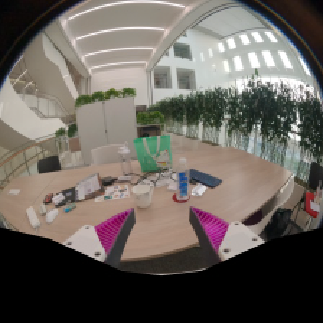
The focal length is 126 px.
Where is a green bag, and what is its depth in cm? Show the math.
Location: (153, 153)
Edge pixels: (137, 155), (170, 151)
Size in the image = √((170 − 137)² + (155 − 151)²) = 33 px
Actual size ≈ 25.1 cm
Distance = focal length × actual size ÷ size in the image = 126 × 25.1 ÷ 33 = 95.8 cm
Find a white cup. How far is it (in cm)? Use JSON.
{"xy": [143, 195], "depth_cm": 53.5}
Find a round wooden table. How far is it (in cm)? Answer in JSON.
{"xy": [231, 185], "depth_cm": 69.0}
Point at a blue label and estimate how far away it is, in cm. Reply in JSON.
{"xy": [182, 185], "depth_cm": 56.4}
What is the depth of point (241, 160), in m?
1.064
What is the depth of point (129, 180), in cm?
84.1
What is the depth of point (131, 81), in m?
7.091
